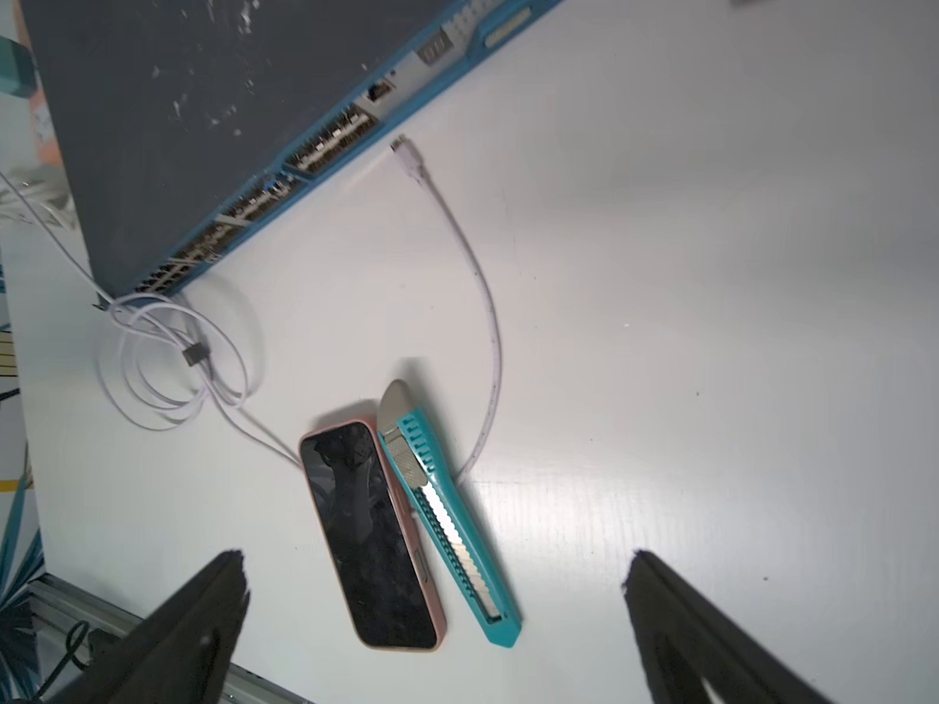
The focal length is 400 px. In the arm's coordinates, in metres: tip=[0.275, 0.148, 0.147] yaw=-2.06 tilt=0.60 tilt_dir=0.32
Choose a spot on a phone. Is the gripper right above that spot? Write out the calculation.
Phone: pixel (362, 504)
Where the gripper would land: (548, 432)
Offset right in the image: about -0.121 m
Offset up in the image: about -0.061 m
Image right, in the arm's axes = (cos(yaw), sin(yaw)) = (cos(-2.06), sin(-2.06)) = (-0.470, -0.883)
Image up, in the arm's axes = (-sin(yaw), cos(yaw)) = (0.883, -0.470)
Move = offset right * image right + offset up * image up = -0.121 * (-0.470, -0.883) + (-0.061) * (0.883, -0.470) = (0.003, 0.136) m
Goal = tip + move = (0.275, 0.148) + (0.003, 0.136) = (0.278, 0.284) m
Distance to move = sqrt(0.003^2 + 0.136^2) = 0.136 m
Lined up (within 0.02 m)? 0.136 >= 0.02, so no
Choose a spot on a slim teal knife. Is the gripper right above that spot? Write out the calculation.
Slim teal knife: pixel (409, 441)
Where the gripper would land: (548, 432)
Offset right in the image: about -0.076 m
Offset up in the image: about -0.010 m
Image right, in the arm's axes = (cos(yaw), sin(yaw)) = (cos(-2.06), sin(-2.06)) = (-0.470, -0.883)
Image up, in the arm's axes = (-sin(yaw), cos(yaw)) = (0.883, -0.470)
Move = offset right * image right + offset up * image up = -0.076 * (-0.470, -0.883) + (-0.010) * (0.883, -0.470) = (0.027, 0.072) m
Goal = tip + move = (0.275, 0.148) + (0.027, 0.072) = (0.302, 0.220) m
Distance to move = sqrt(0.027^2 + 0.072^2) = 0.077 m
Lined up (within 0.02 m)? 0.077 >= 0.02, so no
